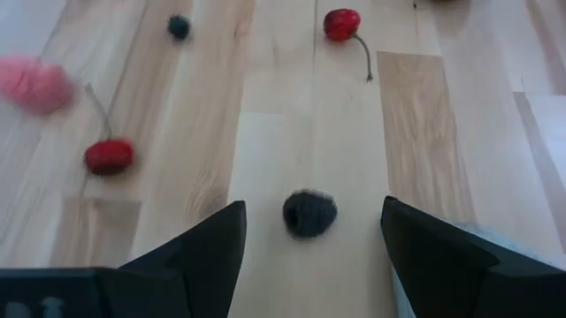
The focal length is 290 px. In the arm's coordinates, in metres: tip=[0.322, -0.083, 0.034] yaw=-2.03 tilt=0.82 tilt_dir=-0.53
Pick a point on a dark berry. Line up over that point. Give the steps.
Dark berry: at (309, 212)
Where the gripper would land: (302, 230)
Gap right in the image ≈ 0.003 m
Gap up in the image ≈ 0.007 m
Image right, in the arm's axes = (cos(yaw), sin(yaw)) = (cos(-2.03), sin(-2.03)) = (-0.443, -0.896)
Image up, in the arm's axes = (-sin(yaw), cos(yaw)) = (0.896, -0.443)
Move = gap right × image right + gap up × image up = 0.003 × (-0.443, -0.896) + 0.007 × (0.896, -0.443) = (0.005, -0.006) m
Target = tip + move = (0.322, -0.083) + (0.005, -0.006) = (0.327, -0.089) m
Distance to move = √(0.005² + (-0.006)²) = 0.008 m
Lined up before moving (within 0.02 m)? 0.008 < 0.02, so yes
